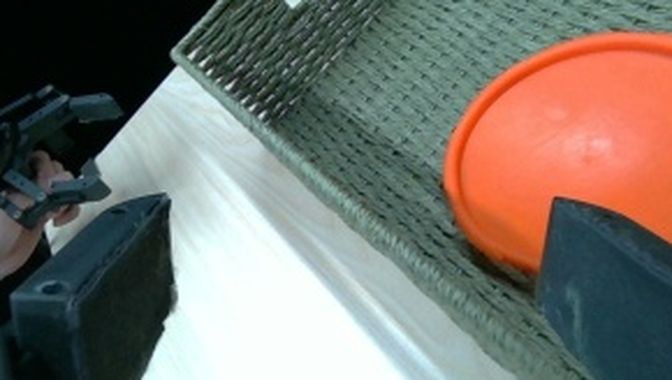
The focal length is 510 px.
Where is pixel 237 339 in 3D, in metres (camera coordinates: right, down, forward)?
(-0.070, 0.106, 0.355)

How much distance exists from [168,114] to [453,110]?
0.34m

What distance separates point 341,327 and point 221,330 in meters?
0.10

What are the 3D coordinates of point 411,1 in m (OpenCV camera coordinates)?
(0.062, -0.156, 0.419)

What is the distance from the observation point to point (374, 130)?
14.71 inches

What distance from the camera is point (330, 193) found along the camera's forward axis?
0.21m

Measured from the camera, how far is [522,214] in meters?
0.27

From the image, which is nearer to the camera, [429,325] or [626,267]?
[626,267]

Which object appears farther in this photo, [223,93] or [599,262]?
[223,93]

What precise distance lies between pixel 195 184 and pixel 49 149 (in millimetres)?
135

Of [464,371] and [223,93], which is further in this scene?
[223,93]

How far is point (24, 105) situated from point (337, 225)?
0.993 ft

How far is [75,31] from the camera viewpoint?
0.66 m

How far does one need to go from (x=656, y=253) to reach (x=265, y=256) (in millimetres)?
320

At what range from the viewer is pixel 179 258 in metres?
0.43

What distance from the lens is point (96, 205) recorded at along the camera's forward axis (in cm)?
54.6

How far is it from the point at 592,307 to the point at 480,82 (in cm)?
28.0

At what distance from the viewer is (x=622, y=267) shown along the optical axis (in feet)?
0.26

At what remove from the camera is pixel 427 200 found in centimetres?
32.2

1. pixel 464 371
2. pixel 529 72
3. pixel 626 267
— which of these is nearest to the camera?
pixel 626 267

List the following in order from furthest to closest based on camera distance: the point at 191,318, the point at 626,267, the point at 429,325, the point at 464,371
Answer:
the point at 191,318, the point at 429,325, the point at 464,371, the point at 626,267

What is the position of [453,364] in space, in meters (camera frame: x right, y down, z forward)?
(0.061, 0.093, 0.271)

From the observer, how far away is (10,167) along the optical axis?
15.74 inches
